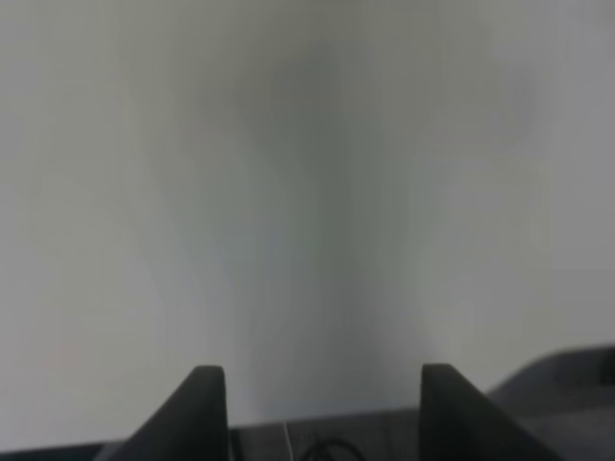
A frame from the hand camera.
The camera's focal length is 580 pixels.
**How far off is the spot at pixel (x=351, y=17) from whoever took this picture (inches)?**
11.5 in.

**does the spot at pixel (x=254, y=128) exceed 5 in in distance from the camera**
Yep.

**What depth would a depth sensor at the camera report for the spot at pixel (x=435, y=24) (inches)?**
11.3 in.

